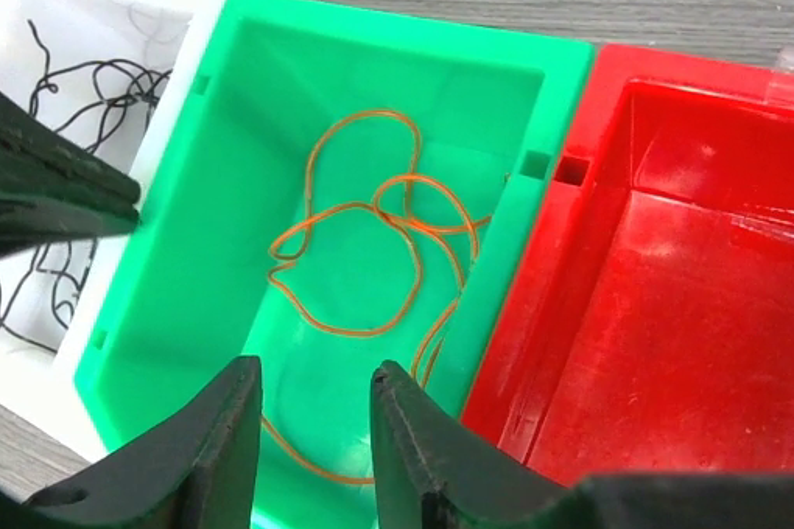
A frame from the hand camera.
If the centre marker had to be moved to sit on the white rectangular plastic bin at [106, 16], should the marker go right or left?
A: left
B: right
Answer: A
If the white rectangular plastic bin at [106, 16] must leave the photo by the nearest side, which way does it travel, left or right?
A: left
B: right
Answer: A
